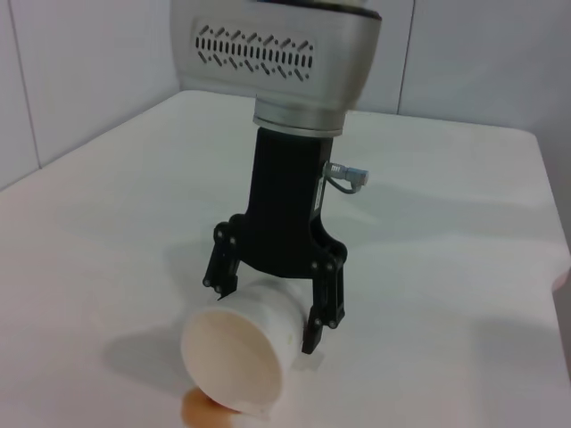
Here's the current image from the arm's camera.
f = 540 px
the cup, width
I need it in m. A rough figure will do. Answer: 0.06 metres.
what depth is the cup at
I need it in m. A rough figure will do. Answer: 0.32 metres.
